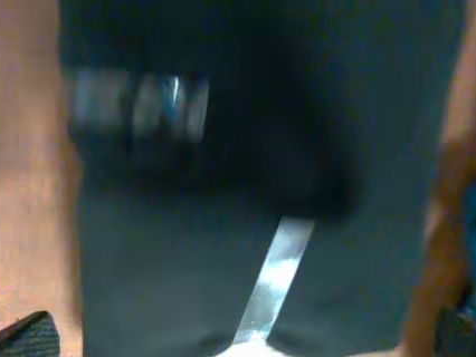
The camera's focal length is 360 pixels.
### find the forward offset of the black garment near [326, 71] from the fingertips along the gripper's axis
8.1 centimeters

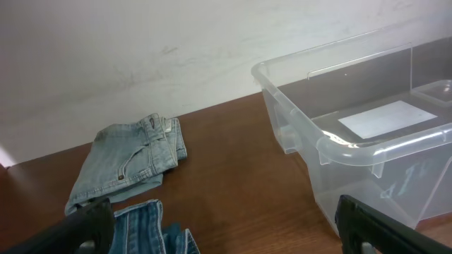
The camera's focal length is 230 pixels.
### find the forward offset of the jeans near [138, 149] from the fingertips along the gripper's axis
33.2 centimeters

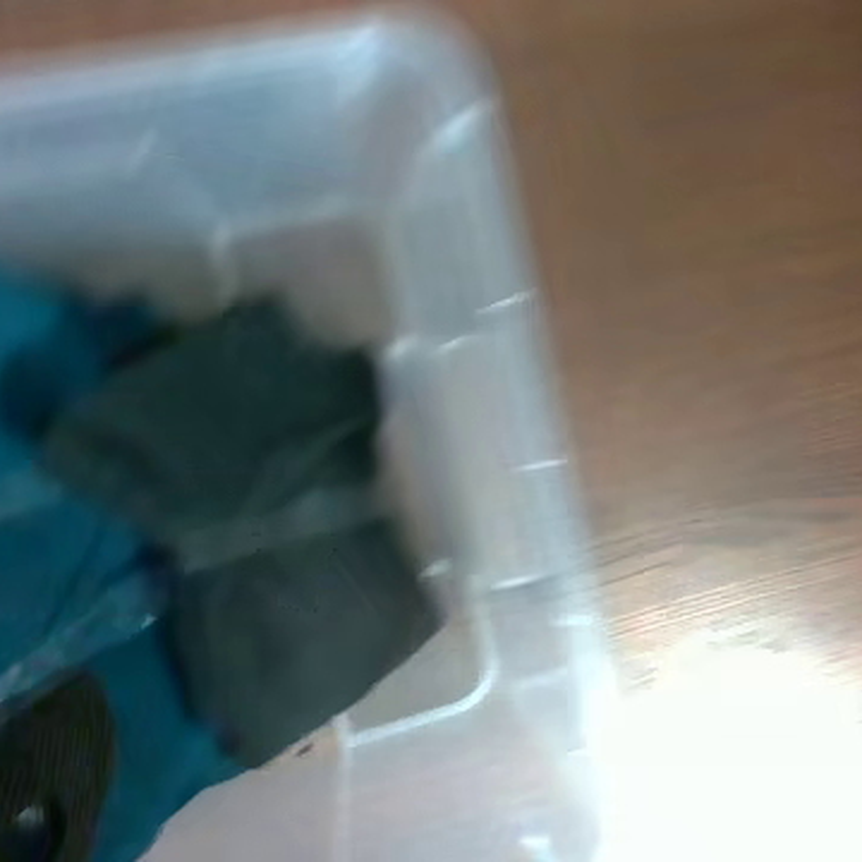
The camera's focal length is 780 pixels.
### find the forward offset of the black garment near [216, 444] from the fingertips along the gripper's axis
16.9 centimeters

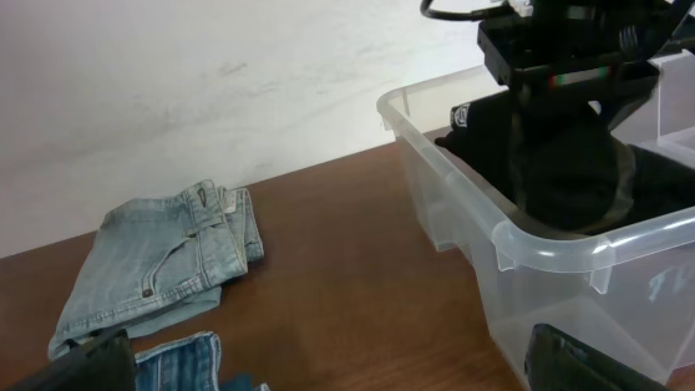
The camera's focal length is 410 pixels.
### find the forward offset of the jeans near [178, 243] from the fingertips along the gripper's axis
33.2 centimeters

